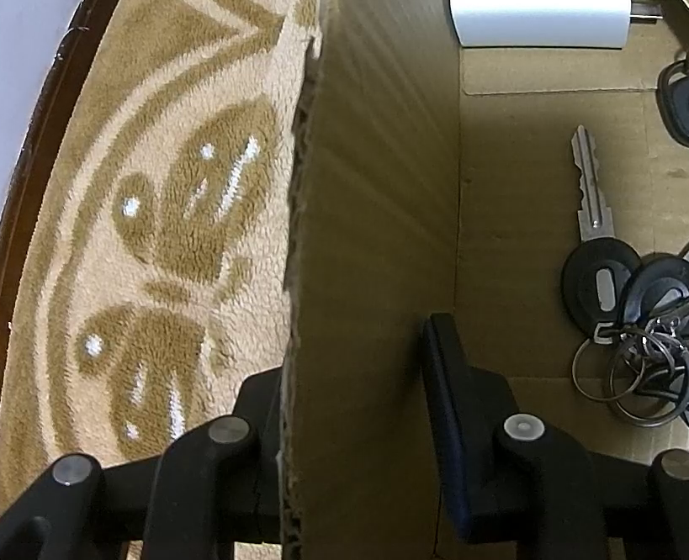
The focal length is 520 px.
### Please give distance of the point at column 20, row 76 from the point at column 310, row 473. [mm]
1108

### Judge whether the point at column 20, row 76 lies more than 500 mm away from the camera. Answer yes or no.
yes

### Camera-to-point at column 255, row 27 range, in mm?
241

